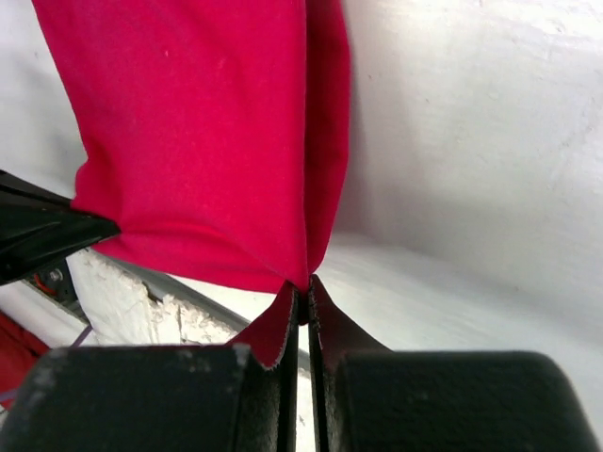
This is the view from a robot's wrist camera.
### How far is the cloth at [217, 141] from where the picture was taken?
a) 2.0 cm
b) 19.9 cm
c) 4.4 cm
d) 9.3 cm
b) 19.9 cm

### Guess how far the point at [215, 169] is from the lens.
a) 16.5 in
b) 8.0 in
b) 8.0 in

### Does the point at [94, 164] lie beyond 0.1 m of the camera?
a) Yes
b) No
a) Yes

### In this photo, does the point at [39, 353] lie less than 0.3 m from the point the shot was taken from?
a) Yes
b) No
b) No

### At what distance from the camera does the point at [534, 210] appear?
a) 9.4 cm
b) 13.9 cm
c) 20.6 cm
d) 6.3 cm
b) 13.9 cm

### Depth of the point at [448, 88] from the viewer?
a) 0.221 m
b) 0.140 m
b) 0.140 m

